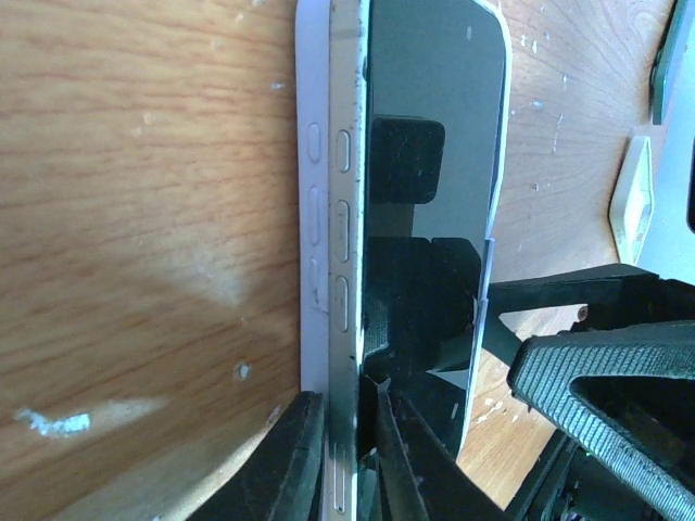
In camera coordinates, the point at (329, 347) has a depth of 0.089 metres.
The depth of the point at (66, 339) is 0.062 metres.
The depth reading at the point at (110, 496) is 0.072 metres.
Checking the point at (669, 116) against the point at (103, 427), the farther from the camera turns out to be the point at (669, 116).
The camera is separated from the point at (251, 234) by 0.083 metres.
